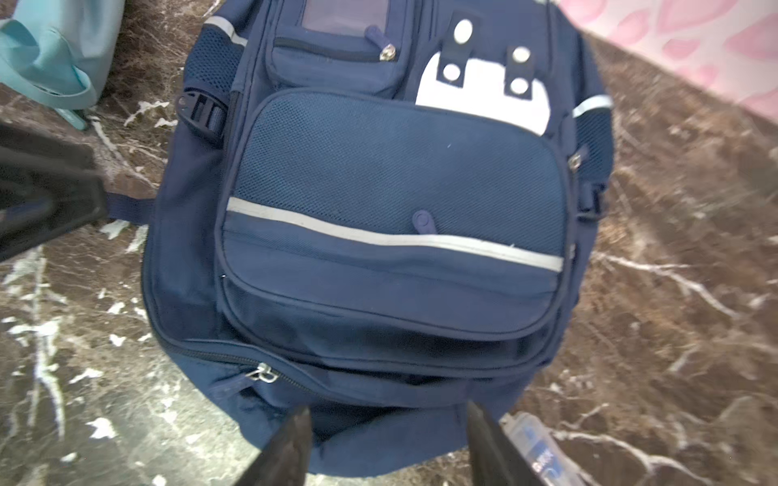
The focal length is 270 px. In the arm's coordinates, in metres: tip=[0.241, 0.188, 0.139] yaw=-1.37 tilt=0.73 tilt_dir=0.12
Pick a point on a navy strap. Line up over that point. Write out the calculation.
Navy strap: pixel (128, 208)
Going straight down, the gripper lands at: (374, 366)
Error right in the image: about -0.212 m
Error up in the image: about 0.115 m
Image right, in the arm's axes = (cos(yaw), sin(yaw)) = (cos(-1.37), sin(-1.37)) = (0.199, -0.980)
Image up, in the arm's axes = (-sin(yaw), cos(yaw)) = (0.980, 0.199)
Move = error right * image right + error up * image up = -0.212 * (0.199, -0.980) + 0.115 * (0.980, 0.199) = (0.071, 0.231) m
Target = tip + move = (0.241, 0.188) + (0.071, 0.231) = (0.312, 0.419) m
Distance to move = sqrt(0.071^2 + 0.231^2) = 0.242 m
Already lined up (within 0.02 m)? 0.242 >= 0.02, so no
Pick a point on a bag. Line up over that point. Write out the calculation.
Bag: pixel (377, 215)
Going straight down, the gripper lands at: (374, 366)
Error right in the image: about 0.002 m
Error up in the image: about 0.091 m
Image right, in the arm's axes = (cos(yaw), sin(yaw)) = (cos(-1.37), sin(-1.37)) = (0.199, -0.980)
Image up, in the arm's axes = (-sin(yaw), cos(yaw)) = (0.980, 0.199)
Move = error right * image right + error up * image up = 0.002 * (0.199, -0.980) + 0.091 * (0.980, 0.199) = (0.090, 0.016) m
Target = tip + move = (0.241, 0.188) + (0.090, 0.016) = (0.331, 0.204) m
Distance to move = sqrt(0.090^2 + 0.016^2) = 0.091 m
Already lined up (within 0.02 m)? 0.091 >= 0.02, so no
